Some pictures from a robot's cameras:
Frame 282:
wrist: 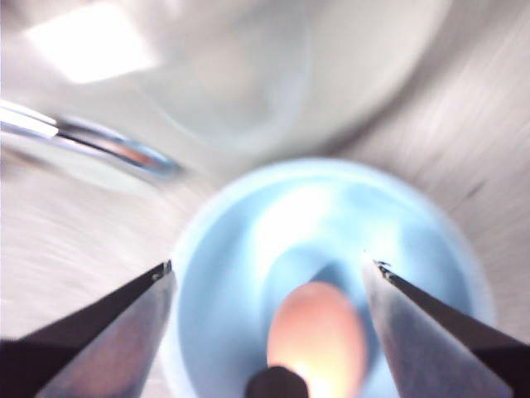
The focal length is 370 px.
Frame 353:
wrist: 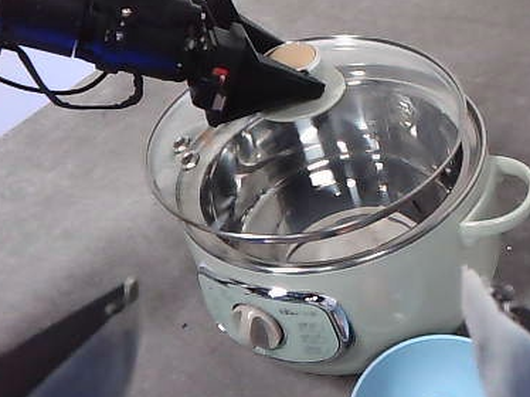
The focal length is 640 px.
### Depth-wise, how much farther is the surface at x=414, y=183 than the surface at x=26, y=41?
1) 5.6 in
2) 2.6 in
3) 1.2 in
1) 5.6 in

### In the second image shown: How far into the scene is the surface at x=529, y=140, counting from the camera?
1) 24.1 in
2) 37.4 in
1) 24.1 in

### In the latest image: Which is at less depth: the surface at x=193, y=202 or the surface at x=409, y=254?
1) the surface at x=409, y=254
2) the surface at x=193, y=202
1) the surface at x=409, y=254

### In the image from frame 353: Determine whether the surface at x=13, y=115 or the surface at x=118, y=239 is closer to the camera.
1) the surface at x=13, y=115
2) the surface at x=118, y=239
2) the surface at x=118, y=239

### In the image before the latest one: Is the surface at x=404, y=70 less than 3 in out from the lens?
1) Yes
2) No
2) No

